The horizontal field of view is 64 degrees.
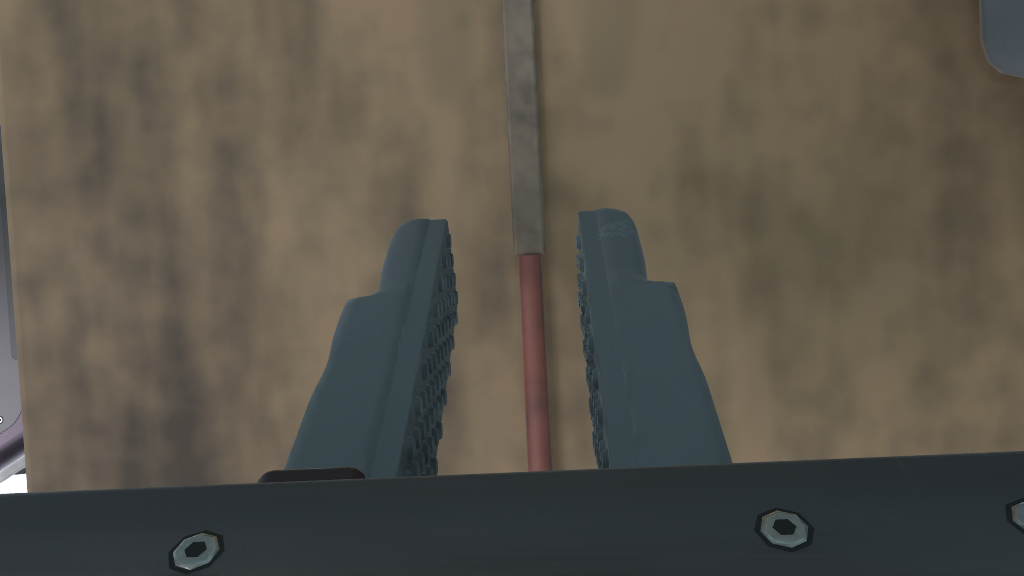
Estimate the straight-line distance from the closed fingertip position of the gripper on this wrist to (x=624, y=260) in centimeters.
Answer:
3.1

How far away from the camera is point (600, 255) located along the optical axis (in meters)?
0.14

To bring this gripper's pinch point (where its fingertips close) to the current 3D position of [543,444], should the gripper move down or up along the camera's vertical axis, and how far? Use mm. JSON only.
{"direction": "down", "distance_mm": 42}

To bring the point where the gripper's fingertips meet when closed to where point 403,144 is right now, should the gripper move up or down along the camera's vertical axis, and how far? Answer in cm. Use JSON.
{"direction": "up", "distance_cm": 2.8}

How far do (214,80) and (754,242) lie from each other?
13.4 centimetres

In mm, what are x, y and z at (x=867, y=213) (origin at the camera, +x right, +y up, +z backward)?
(82, 17, -191)

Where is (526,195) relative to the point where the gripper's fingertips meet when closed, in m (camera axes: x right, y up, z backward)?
(0.003, 0.016, -0.028)

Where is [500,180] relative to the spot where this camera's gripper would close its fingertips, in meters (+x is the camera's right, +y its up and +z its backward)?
(-0.003, 0.020, -0.031)

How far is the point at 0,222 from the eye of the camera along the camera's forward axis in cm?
80.0

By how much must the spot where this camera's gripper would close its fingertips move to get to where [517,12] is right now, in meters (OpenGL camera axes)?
(0.000, 0.058, -0.026)

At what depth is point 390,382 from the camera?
113 millimetres

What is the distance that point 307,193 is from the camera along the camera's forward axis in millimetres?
198

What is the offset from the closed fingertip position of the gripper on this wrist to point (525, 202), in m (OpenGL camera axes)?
(0.002, 0.014, -0.028)

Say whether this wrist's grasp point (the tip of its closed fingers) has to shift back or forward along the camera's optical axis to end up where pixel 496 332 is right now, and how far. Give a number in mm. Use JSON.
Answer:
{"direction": "forward", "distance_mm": 33}

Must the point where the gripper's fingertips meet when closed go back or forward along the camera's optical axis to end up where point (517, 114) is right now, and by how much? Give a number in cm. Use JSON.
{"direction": "forward", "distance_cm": 2.7}

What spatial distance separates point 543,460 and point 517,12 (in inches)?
4.09

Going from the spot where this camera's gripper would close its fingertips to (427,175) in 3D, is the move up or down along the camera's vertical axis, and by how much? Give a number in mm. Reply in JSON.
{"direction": "up", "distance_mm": 21}

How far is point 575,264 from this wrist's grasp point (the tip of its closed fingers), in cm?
3.4

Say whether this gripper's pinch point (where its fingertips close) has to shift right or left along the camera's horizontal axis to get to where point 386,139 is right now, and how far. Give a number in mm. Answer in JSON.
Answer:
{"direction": "left", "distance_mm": 31}
